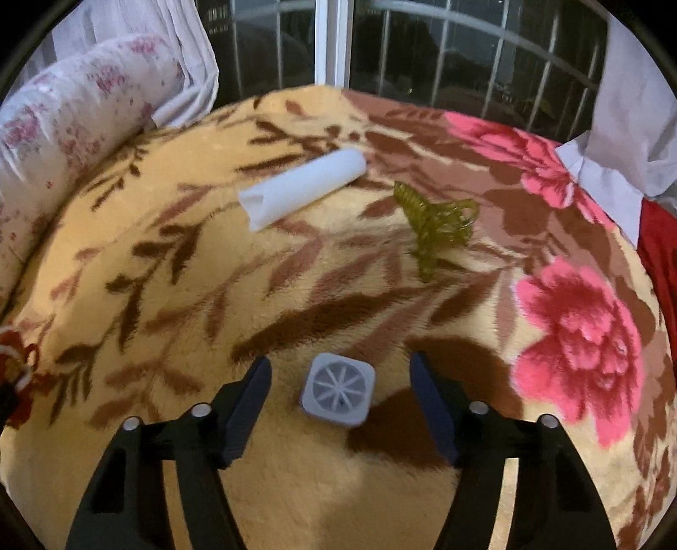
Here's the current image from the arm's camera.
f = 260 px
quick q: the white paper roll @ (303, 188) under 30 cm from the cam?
Yes.
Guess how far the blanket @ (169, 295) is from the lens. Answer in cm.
Approx. 14 cm.
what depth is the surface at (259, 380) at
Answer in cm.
Approx. 10 cm.
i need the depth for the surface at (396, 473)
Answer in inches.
Approx. 4 in.
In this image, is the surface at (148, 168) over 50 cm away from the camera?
No.
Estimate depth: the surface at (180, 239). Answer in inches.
Approx. 7 in.
